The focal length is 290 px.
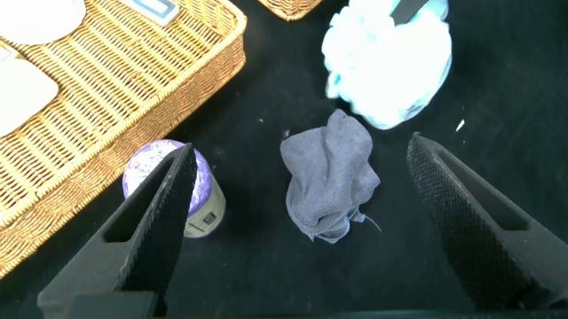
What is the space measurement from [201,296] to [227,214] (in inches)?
3.21

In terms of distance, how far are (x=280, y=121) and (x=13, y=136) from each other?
11.64 inches

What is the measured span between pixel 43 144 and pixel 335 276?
0.344m

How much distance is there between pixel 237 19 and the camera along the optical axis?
313 mm

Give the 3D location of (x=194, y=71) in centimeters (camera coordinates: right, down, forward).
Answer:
(-8.5, -8.8, 28.9)

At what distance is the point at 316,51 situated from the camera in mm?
390

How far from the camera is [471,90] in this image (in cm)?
39.5

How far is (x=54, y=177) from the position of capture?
0.240 meters

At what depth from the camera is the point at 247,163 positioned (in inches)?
12.83

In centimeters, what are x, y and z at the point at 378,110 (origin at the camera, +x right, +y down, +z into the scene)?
(9.6, -4.7, 27.6)

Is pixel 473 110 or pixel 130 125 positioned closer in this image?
pixel 130 125

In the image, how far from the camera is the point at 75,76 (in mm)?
339

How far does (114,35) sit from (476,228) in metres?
0.424

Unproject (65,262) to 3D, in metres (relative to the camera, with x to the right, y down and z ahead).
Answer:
(-0.209, 0.102, 0.278)

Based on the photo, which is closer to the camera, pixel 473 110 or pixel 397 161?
pixel 397 161

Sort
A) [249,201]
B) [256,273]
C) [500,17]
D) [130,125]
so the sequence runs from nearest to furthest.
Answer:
[130,125], [256,273], [249,201], [500,17]

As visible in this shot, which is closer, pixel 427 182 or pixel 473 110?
pixel 427 182

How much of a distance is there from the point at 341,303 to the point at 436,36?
0.880 ft

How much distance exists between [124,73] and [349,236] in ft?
1.062

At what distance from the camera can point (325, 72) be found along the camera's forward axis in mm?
380

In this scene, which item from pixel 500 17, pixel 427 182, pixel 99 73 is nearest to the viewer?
pixel 427 182

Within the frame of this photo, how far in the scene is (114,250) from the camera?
0.069m

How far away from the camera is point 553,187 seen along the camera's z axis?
35.5 cm
